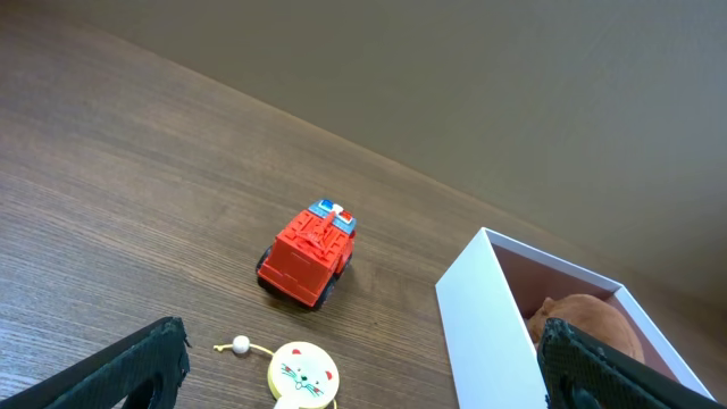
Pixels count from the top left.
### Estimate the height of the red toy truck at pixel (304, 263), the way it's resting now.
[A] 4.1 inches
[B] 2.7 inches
B

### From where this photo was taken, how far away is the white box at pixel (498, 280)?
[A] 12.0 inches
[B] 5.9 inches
A

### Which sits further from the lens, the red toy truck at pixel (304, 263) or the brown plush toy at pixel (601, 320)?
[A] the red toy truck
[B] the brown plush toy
B

